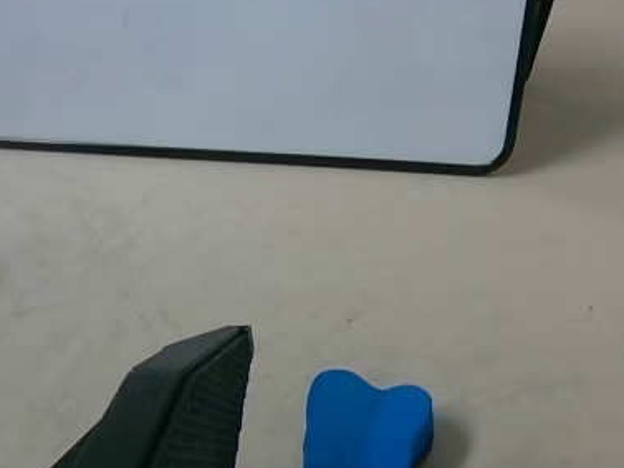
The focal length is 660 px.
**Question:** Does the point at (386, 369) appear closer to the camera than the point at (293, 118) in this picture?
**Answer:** yep

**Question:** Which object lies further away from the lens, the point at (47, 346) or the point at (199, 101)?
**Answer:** the point at (199, 101)

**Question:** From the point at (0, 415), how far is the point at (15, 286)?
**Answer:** about 2.1 inches

